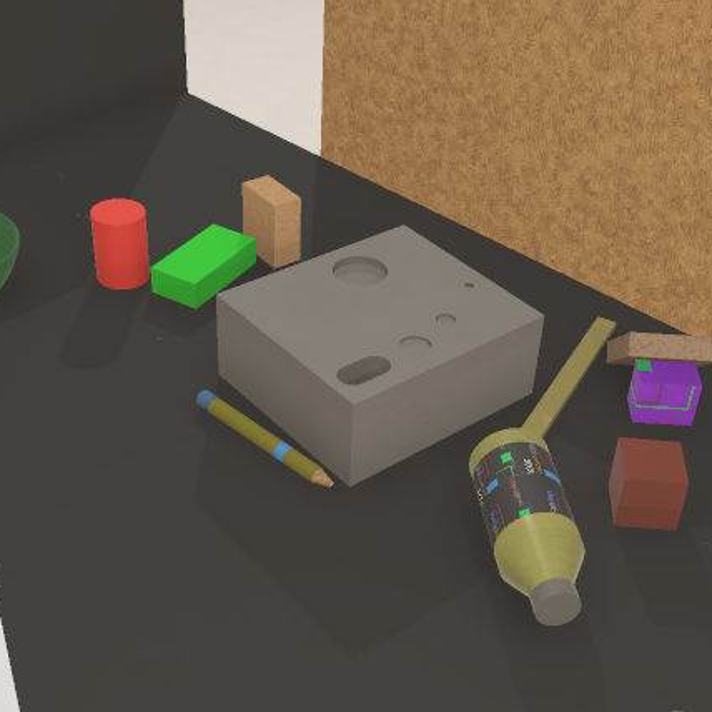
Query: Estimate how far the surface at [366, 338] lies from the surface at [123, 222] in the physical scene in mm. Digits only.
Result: 268
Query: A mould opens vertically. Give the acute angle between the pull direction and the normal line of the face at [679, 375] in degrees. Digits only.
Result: 0
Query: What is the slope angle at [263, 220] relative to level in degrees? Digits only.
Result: 90
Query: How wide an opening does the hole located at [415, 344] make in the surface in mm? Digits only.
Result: 24
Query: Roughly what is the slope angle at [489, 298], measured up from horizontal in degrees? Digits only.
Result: 0
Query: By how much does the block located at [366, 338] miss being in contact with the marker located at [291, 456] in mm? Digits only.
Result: 9
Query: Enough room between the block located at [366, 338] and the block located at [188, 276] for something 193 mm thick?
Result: nope
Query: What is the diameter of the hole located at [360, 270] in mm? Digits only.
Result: 44
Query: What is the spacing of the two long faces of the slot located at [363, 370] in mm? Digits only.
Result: 23
